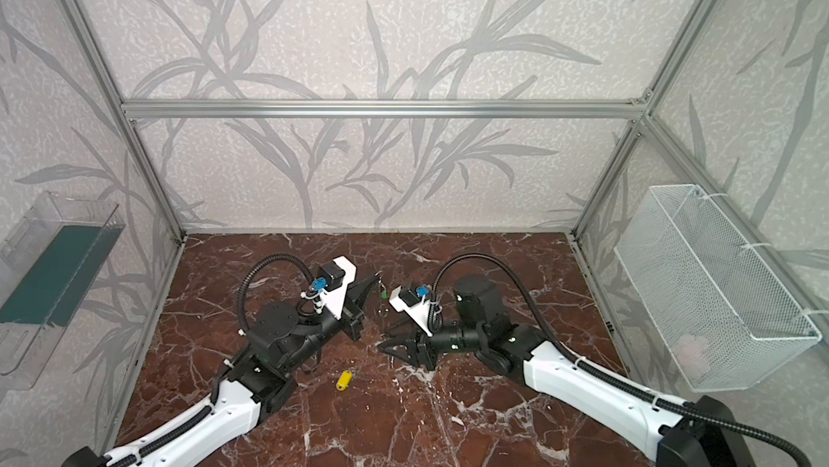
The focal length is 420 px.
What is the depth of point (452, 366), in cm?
97.2
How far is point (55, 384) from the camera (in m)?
0.789
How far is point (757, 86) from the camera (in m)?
0.728
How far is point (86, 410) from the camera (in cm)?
88.1
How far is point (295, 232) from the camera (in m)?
1.246
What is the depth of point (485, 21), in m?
0.849
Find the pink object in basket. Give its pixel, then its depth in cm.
(694, 355), 74.5 cm
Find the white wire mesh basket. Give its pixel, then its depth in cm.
(718, 331), 78.2 cm
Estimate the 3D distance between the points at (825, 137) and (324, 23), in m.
0.846
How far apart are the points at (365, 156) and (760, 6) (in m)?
0.783
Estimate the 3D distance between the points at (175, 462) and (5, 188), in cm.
54.3
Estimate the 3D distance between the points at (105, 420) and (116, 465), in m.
0.607
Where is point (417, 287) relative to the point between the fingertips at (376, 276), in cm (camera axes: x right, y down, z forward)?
6.5, 1.7, -2.1
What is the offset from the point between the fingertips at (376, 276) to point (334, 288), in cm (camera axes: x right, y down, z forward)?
-6.4, 1.5, -10.9
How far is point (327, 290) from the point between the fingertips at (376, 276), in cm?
13.3
